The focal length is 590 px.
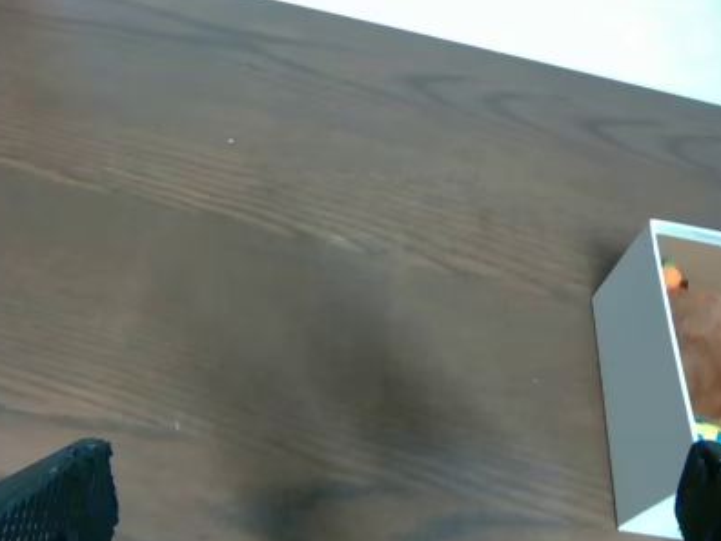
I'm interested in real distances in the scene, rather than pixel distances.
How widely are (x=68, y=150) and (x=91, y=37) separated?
0.566 feet

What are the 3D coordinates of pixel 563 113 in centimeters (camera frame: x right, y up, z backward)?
(22.3, 17.2, -63.6)

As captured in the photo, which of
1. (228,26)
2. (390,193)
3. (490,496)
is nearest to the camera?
(490,496)

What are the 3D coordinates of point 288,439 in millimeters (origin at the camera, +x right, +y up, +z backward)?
(-47, -111, -393)

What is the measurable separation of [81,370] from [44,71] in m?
0.34

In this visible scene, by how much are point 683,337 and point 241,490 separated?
1.010 ft

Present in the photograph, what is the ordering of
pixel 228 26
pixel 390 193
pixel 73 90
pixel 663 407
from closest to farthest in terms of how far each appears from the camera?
pixel 663 407 < pixel 390 193 < pixel 73 90 < pixel 228 26

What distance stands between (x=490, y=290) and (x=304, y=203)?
0.18 m

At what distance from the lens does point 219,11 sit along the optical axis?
678 millimetres

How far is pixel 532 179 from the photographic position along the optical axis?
569 millimetres

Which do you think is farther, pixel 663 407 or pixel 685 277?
pixel 685 277

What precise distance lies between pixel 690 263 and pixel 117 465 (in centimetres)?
42.0

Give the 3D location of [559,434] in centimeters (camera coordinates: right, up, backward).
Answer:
(14.2, -11.7, -41.5)

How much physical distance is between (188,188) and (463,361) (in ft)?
0.90

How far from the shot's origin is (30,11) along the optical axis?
640 mm

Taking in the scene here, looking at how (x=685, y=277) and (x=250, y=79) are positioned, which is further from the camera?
(x=250, y=79)

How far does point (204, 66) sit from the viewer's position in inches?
24.26

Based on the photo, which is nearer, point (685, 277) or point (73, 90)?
point (685, 277)

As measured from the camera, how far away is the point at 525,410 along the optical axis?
1.391ft

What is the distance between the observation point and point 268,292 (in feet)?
1.51

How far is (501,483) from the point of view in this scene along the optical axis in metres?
0.39

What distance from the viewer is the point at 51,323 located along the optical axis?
1.393 feet

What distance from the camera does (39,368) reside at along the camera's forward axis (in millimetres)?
404
